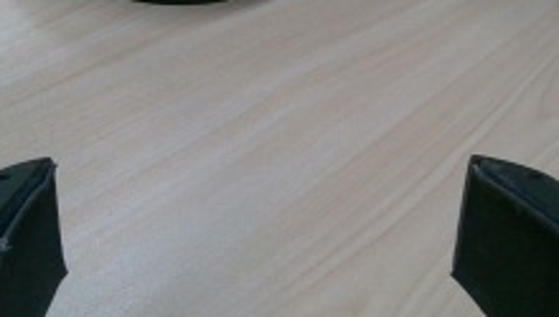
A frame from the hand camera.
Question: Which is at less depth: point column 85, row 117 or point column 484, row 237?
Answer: point column 484, row 237

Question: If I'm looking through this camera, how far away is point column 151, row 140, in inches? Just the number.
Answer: 7.3

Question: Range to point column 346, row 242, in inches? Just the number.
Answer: 7.4

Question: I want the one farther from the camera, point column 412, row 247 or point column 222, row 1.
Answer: point column 222, row 1

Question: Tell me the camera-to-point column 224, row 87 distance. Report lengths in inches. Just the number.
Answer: 8.2

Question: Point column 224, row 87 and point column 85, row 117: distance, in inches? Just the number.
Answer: 2.2

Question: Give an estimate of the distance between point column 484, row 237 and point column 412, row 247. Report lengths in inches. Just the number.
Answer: 4.0

